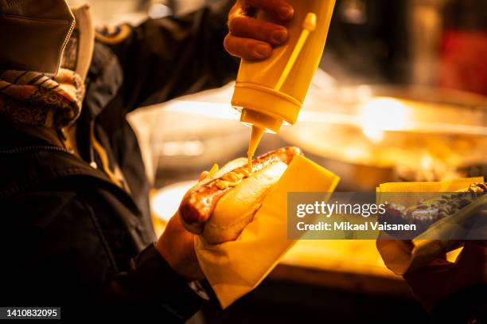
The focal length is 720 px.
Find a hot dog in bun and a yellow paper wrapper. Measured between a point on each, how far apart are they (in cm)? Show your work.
Hot dog in bun: at (233, 195), depth ≈ 78.8 cm
Yellow paper wrapper: at (260, 236), depth ≈ 75.6 cm
Offset across the image ≈ 5.0 cm
Depth offset = 78.8 - 75.6 = 3.2 cm
Total distance = √(offset across the image² + depth offset²) = √(5.0² + 3.2²) = 5.9 cm
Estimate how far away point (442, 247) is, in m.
0.739
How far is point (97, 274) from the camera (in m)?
0.856
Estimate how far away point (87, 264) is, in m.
0.850
